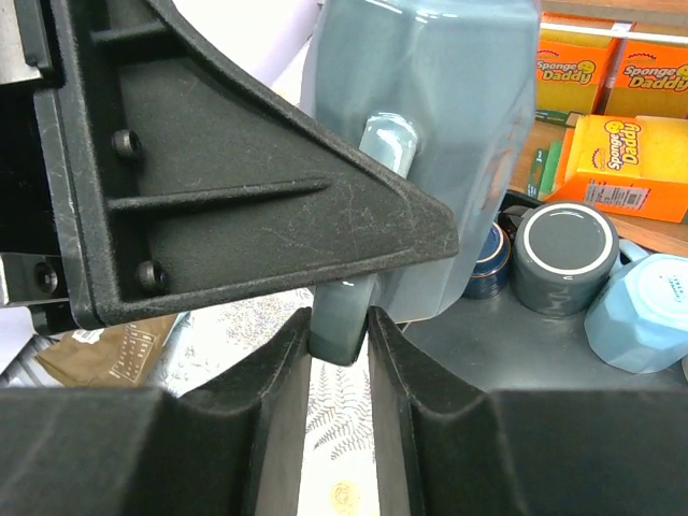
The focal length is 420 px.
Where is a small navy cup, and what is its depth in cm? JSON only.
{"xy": [492, 258], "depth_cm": 39.4}
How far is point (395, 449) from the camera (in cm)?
7.6
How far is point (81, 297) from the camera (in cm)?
8.1
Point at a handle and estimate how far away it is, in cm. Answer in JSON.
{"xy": [385, 140], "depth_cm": 10.9}
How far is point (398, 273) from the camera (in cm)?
14.1
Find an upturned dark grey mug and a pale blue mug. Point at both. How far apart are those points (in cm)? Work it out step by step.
Upturned dark grey mug: at (563, 253), depth ~ 36.8 cm
Pale blue mug: at (645, 312), depth ~ 30.9 cm
Offset across the image ~ 5.5 cm
Depth offset = 36.8 - 30.9 = 5.9 cm
Distance = sqrt(offset across the image**2 + depth offset**2) = sqrt(5.5**2 + 5.9**2) = 8.1 cm
